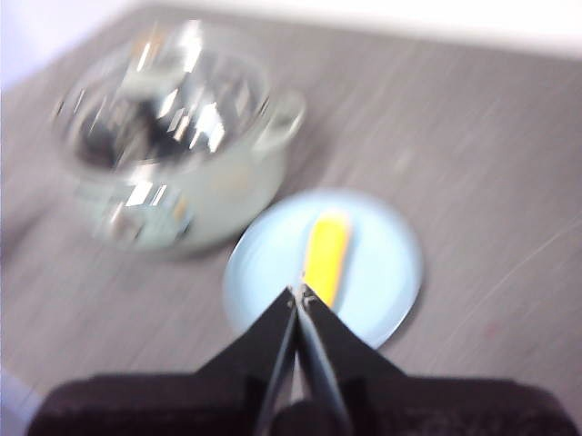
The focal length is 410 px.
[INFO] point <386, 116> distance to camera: 0.614 metres
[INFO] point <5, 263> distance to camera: 0.505 metres
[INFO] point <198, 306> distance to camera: 0.440 metres
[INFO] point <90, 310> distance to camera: 0.450 metres
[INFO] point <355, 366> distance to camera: 0.083 metres
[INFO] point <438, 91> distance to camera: 0.637 metres
